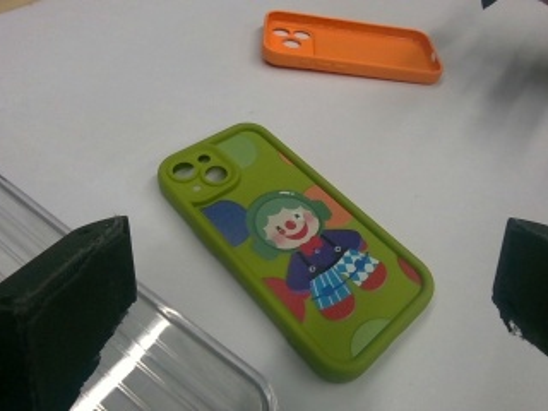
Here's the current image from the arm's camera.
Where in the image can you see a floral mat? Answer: Floral mat not visible
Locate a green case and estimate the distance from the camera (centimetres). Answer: [295, 249], 18.7 centimeters
